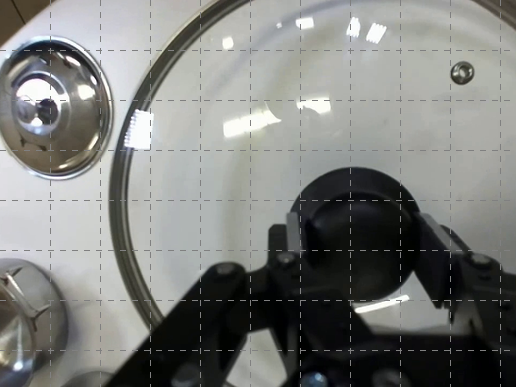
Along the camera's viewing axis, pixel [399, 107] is 216 millimeters out.
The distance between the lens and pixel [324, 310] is 94 millimeters.
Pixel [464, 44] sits 202 millimeters from the camera.
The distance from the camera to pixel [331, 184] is 160 millimeters.
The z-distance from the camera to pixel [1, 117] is 291 millimeters.
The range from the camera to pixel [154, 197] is 269 millimeters.
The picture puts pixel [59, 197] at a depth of 291 millimeters.
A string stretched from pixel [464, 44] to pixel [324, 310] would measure 178 millimeters.
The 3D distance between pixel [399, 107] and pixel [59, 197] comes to 238 millimeters.
